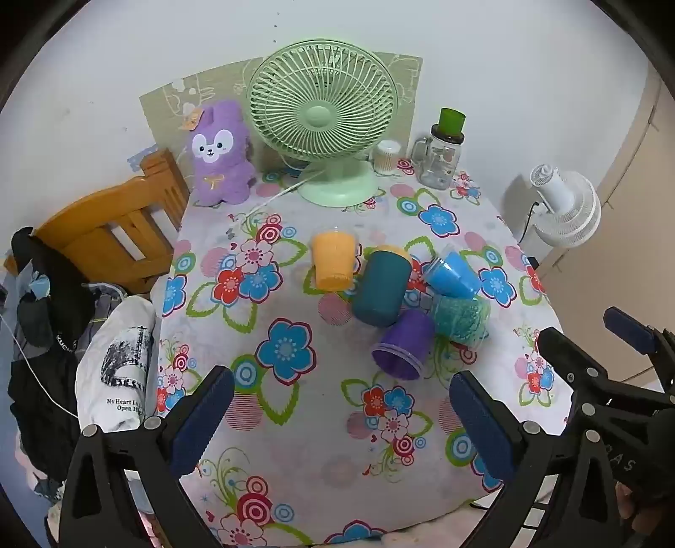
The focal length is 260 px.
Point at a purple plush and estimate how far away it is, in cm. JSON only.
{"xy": [223, 172], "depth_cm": 43.9}
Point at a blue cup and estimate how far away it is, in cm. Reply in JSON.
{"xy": [451, 276], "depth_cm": 35.5}
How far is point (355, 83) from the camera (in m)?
0.246
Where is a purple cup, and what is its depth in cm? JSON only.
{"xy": [401, 353], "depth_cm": 28.0}
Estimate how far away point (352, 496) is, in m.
0.256
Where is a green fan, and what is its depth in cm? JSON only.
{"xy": [322, 99], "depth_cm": 26.8}
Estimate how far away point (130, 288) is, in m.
0.720
